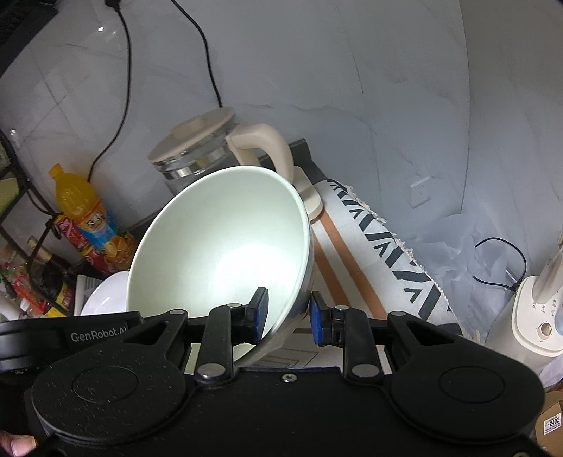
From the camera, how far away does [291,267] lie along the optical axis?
0.181 meters

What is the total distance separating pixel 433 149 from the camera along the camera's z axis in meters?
0.671

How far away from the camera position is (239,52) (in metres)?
0.393

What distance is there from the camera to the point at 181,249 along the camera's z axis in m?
0.197

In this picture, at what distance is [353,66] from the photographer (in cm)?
46.5

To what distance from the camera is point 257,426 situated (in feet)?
0.131

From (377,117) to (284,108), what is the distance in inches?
9.11

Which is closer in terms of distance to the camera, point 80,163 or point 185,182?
point 185,182

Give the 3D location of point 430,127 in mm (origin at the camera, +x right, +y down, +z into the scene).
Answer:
(398, -296, 616)

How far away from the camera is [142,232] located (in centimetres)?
53.2

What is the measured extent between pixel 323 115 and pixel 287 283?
45.4cm

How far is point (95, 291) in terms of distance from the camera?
17.13 inches

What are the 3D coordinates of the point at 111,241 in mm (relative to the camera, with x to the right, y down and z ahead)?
(-367, 19, 452)

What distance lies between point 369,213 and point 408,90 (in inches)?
15.36

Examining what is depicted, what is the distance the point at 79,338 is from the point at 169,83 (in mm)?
454

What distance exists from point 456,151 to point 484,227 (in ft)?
1.002

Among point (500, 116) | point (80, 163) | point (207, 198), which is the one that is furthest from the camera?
point (500, 116)

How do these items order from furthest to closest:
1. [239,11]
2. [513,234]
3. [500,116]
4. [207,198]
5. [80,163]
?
[513,234]
[500,116]
[80,163]
[239,11]
[207,198]

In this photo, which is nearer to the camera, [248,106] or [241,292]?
[241,292]

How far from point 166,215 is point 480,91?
836mm

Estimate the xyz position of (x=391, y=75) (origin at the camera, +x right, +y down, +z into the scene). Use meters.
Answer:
(0.239, -0.365, 0.496)

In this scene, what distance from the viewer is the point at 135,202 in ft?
1.685

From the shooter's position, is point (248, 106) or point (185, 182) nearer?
point (185, 182)
